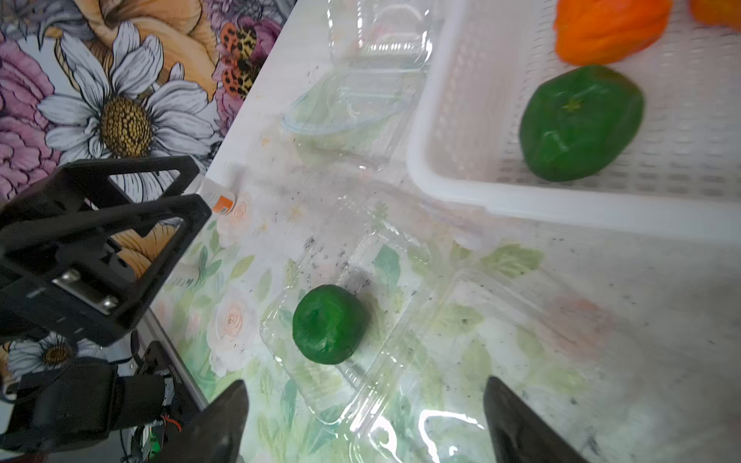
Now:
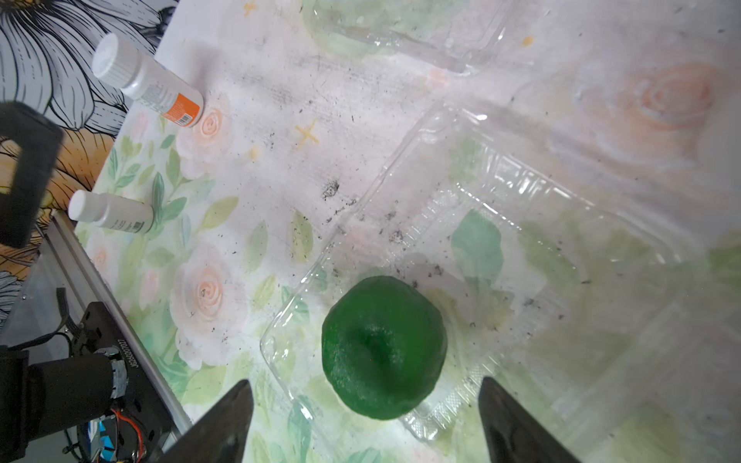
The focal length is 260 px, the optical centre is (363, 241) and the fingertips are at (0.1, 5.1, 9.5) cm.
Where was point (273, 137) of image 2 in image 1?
[276, 215]
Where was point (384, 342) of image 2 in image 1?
[322, 313]
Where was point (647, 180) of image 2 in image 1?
[464, 217]
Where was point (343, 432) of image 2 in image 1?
[315, 398]
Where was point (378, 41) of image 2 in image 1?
[334, 155]
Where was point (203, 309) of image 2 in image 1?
[229, 332]
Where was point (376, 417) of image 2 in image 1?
[322, 361]
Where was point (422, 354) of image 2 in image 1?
[341, 316]
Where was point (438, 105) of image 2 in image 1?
[366, 188]
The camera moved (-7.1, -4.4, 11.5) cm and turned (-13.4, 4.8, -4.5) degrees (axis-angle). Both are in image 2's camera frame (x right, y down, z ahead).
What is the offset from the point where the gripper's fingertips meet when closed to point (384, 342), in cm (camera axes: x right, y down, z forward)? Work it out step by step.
Same point in image 1: (322, 313)
Lens distortion: small
With the camera's turn undone = (322, 313) rotated by (13.4, -4.8, 4.5) degrees = (298, 247)
Disparity in y = 247 - 342 = -95 px
Pixels from centre = 247 - 241 = 6 px
Depth = (focal length * move down - pixels from centre * move ahead) / disparity = (260 * (-4.4) - 6 * 11.5) / (-95) = (-1144 - 69) / (-95) = -1213 / (-95) = 12.8 cm
Right of the camera: about 1.0 cm
Down from the camera: about 4.6 cm
From the fingertips = (right, down, depth) - fingertips = (1.0, 4.6, 12.8) - (0.1, 5.1, 9.5) = (0.9, -0.5, 3.3) cm
Between the fingers? no
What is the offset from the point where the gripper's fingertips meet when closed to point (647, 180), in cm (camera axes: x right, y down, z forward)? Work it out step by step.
Same point in image 1: (464, 217)
Lens distortion: small
With the camera's turn undone = (464, 217) rotated by (13.4, -4.8, 4.5) degrees = (448, 162)
Disparity in x = 448 - 647 = -199 px
Pixels from centre = 448 - 363 = 85 px
Depth = (focal length * move right - pixels from centre * move ahead) / disparity = (260 * (-7.1) - 85 * 11.5) / (-199) = (-1846 - 977.5) / (-199) = -2823.5 / (-199) = 14.2 cm
Right of the camera: about 15.5 cm
Down from the camera: about -3.1 cm
From the fingertips = (right, down, depth) - fingertips = (15.5, -3.1, 14.2) - (0.1, 5.1, 9.5) = (15.4, -8.2, 4.7) cm
Between the fingers? no
